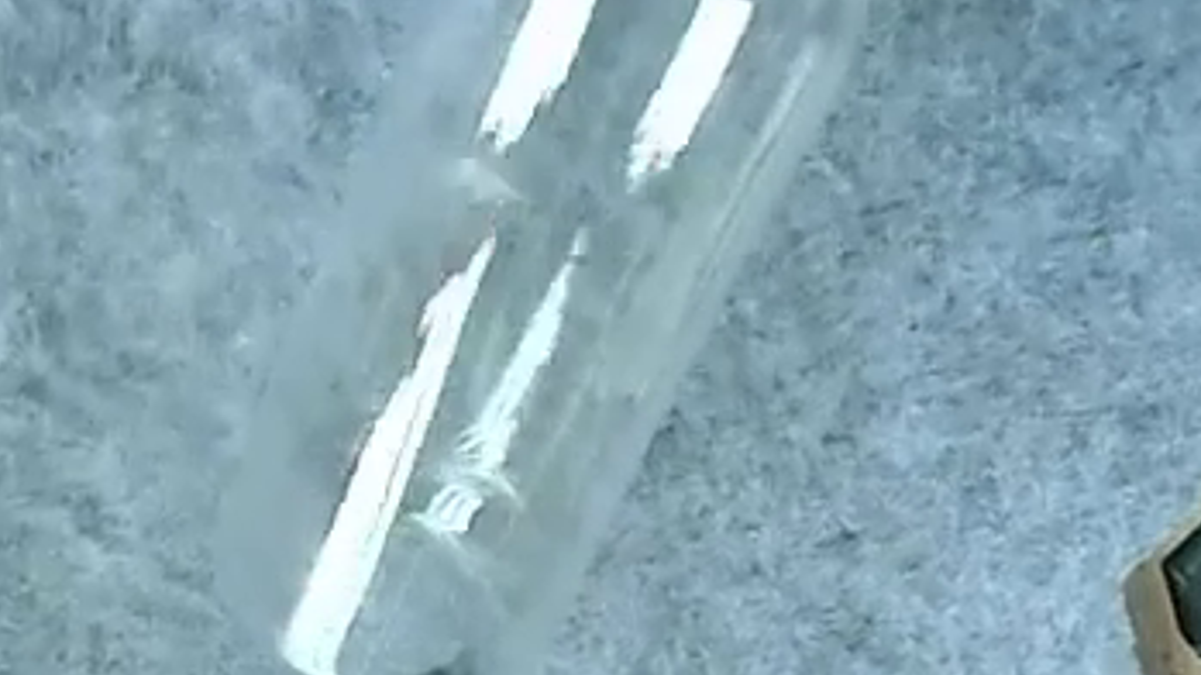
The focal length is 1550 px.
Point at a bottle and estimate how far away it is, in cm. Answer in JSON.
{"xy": [624, 77], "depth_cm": 17.7}
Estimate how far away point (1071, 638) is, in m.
0.215
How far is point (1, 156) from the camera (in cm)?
18.0
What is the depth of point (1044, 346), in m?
0.194
